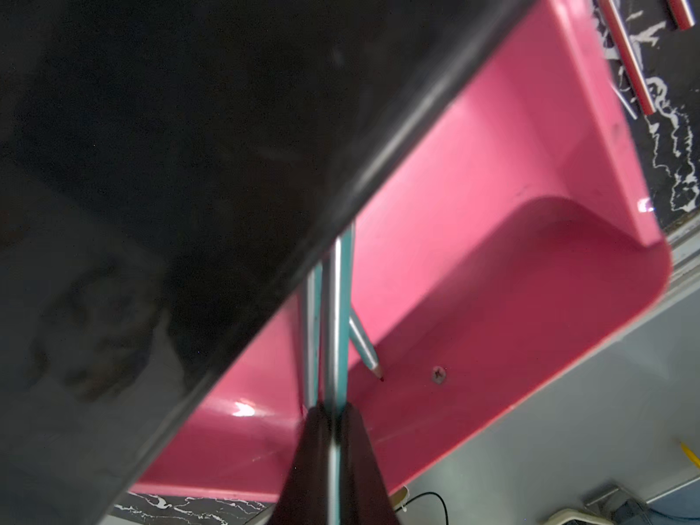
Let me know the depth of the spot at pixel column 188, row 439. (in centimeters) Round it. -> 12 centimeters.
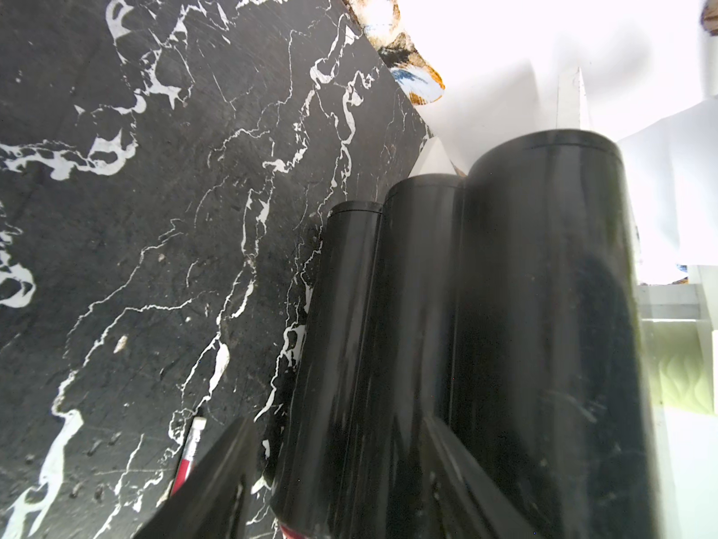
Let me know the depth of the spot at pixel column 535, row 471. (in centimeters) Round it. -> 11 centimeters.
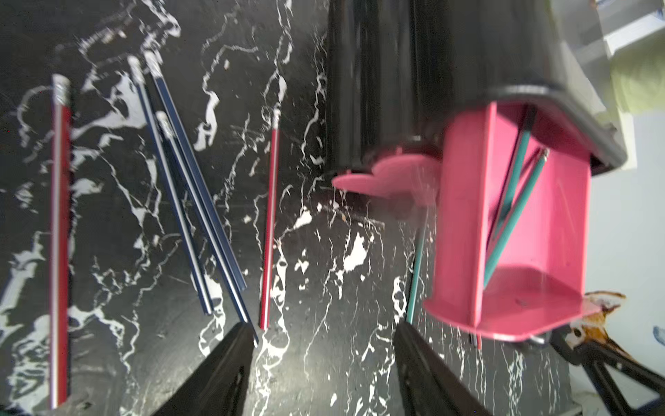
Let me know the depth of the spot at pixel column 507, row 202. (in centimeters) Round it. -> 17 centimeters.
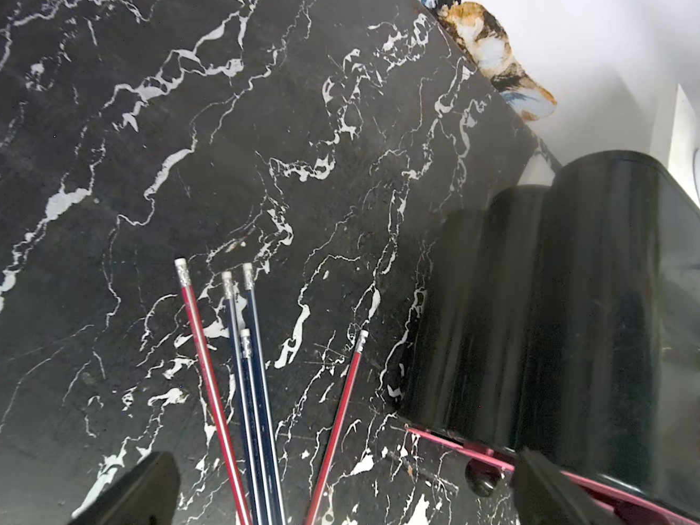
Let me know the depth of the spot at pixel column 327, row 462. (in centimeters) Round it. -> 27 centimeters.
